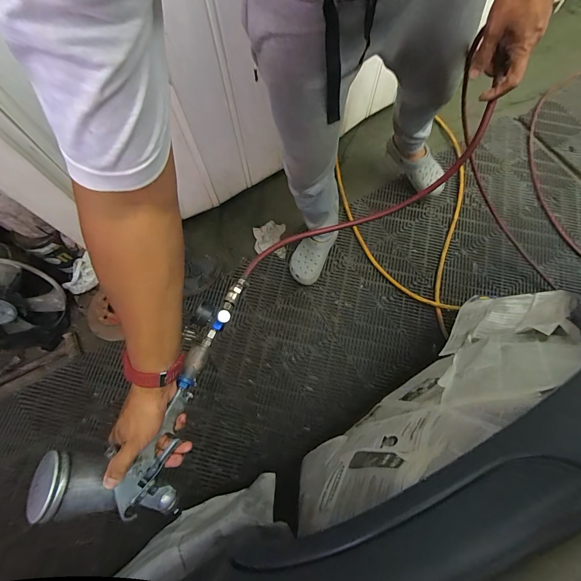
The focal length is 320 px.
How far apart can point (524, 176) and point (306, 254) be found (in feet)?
3.213

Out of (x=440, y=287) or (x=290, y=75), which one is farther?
(x=440, y=287)

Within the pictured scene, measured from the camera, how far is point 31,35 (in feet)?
0.592

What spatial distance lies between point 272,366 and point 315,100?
2.627 feet

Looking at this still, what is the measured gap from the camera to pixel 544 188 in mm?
1295

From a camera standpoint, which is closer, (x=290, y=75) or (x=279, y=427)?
(x=290, y=75)

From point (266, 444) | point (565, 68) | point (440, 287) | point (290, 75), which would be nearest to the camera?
point (290, 75)

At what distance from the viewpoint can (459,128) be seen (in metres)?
1.380

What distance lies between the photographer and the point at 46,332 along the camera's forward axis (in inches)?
43.74

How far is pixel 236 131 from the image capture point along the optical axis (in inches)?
38.01

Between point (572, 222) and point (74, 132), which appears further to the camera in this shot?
point (572, 222)

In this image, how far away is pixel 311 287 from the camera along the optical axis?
1169 millimetres

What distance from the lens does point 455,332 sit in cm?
90.1

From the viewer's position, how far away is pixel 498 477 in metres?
0.258

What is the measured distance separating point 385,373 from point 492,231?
2.338ft

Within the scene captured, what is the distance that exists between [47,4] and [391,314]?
1.119 meters

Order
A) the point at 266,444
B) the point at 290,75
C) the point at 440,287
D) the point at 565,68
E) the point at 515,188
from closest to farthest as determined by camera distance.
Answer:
the point at 290,75 → the point at 266,444 → the point at 440,287 → the point at 515,188 → the point at 565,68

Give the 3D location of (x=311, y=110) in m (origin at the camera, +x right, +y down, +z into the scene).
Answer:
(0.040, -0.341, 0.599)

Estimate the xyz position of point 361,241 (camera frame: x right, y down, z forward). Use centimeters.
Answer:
(27.6, -19.2, 123.0)

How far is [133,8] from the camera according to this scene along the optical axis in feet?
0.612

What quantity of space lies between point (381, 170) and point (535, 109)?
0.723 metres

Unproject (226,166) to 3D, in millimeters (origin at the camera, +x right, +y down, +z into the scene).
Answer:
(-214, -417, 1065)

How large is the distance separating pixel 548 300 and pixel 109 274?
88.5 centimetres
